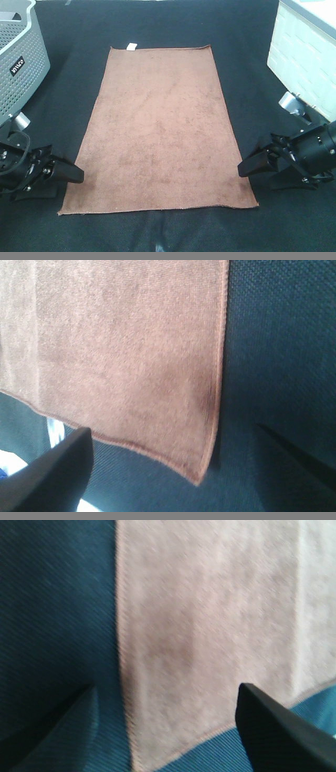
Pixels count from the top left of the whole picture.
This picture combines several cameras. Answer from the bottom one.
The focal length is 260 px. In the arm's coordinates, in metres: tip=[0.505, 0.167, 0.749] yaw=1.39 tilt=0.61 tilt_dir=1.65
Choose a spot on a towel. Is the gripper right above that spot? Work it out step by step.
Towel: at (210, 625)
Going straight down, the gripper lands at: (142, 686)
Error right in the image ≈ 0.052 m
Error up in the image ≈ 0.028 m
Image right, in the arm's axes = (cos(yaw), sin(yaw)) = (cos(1.39), sin(1.39)) = (0.180, 0.984)
Image up, in the arm's axes = (-sin(yaw), cos(yaw)) = (-0.984, 0.180)
Move = error right · image right + error up · image up = 0.052 · (0.180, 0.984) + 0.028 · (-0.984, 0.180) = (-0.018, 0.056) m
Target = tip + move = (0.505, 0.167) + (-0.018, 0.056) = (0.487, 0.223) m
Distance to move = √((-0.018)² + 0.056²) = 0.059 m
Lined up (within 0.02 m)? 0.059 ≥ 0.02, so no
